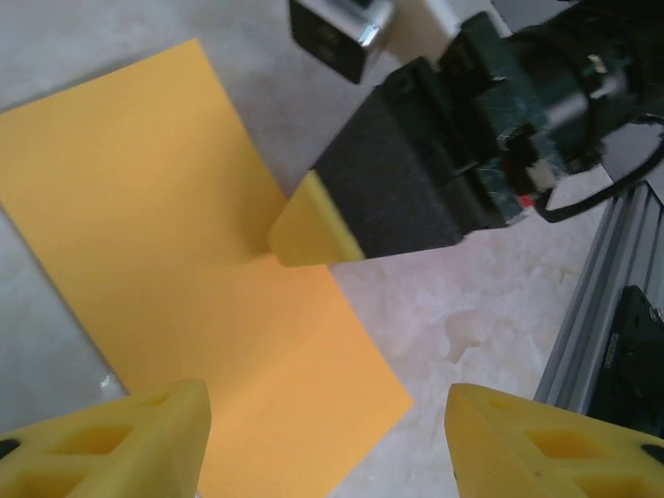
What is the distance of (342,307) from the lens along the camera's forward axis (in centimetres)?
21.4

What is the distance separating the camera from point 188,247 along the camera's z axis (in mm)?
181

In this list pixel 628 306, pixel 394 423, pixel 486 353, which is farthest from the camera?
pixel 628 306

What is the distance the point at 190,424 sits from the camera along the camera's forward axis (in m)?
0.081

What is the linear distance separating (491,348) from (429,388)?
0.214ft

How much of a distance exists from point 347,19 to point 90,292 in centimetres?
14.3

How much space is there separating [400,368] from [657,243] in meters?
0.448

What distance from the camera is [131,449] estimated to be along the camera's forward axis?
61 mm

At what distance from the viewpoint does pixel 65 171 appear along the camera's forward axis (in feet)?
0.538

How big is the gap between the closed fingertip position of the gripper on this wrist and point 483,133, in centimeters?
9.2

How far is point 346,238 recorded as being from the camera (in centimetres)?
13.4

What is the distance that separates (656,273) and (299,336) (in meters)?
0.459

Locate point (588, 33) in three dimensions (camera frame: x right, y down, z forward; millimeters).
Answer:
(94, -78, 144)

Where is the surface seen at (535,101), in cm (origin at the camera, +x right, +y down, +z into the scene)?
(6.3, -4.6, 12.2)

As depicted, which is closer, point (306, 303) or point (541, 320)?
point (306, 303)

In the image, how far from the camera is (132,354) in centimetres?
15.6

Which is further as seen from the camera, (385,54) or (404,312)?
(385,54)

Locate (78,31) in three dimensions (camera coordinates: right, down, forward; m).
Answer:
(-0.114, -0.102, 0.186)

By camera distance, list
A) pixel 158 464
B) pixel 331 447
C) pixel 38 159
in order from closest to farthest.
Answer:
pixel 158 464 < pixel 38 159 < pixel 331 447

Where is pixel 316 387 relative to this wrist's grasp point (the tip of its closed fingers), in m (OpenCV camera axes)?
(-0.005, 0.029, 0.099)

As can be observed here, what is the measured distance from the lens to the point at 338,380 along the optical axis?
0.199 metres

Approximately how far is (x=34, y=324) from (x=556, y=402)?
313 mm

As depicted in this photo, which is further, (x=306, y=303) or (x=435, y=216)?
(x=306, y=303)

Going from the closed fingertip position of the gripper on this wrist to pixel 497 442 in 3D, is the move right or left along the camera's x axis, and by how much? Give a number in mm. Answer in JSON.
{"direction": "right", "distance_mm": 28}

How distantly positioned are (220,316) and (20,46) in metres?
0.142

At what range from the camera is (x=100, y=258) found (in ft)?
0.527

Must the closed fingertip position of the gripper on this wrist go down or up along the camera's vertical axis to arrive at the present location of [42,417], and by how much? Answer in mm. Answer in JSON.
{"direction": "down", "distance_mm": 21}
